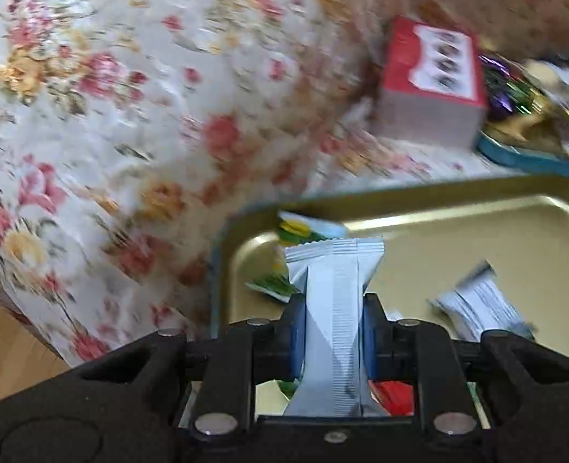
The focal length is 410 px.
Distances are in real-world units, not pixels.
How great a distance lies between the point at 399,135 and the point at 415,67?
0.071 meters

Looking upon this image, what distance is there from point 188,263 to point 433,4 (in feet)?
1.310

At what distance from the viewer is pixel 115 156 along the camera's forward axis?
0.186 meters

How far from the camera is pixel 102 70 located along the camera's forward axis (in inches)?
7.23

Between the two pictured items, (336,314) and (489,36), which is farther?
(489,36)

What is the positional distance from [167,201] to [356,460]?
17.8 centimetres

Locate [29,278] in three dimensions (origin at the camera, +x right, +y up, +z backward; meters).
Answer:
(-0.130, -0.025, -0.175)

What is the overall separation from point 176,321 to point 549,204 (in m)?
0.319

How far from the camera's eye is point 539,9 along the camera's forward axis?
1.211ft

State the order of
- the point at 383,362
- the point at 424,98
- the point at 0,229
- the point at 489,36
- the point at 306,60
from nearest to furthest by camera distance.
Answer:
the point at 383,362 < the point at 0,229 < the point at 306,60 < the point at 424,98 < the point at 489,36

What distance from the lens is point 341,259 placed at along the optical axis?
16.5 centimetres

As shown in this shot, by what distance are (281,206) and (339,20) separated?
16.3 centimetres

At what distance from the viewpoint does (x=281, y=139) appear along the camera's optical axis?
28.8 cm

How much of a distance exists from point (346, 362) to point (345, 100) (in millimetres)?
312

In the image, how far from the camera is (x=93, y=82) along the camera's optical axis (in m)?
0.181

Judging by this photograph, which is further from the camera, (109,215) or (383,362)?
(109,215)

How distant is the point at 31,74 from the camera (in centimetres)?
16.6

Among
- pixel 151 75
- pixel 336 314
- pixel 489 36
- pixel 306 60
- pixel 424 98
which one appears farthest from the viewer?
pixel 489 36

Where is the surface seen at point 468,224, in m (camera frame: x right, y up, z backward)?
(0.151, 0.005, -0.310)

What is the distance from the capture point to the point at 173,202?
210 millimetres

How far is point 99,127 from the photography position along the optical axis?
183 mm

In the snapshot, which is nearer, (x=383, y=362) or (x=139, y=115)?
(x=383, y=362)

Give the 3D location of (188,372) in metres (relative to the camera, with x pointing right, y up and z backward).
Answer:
(-0.026, -0.037, -0.100)
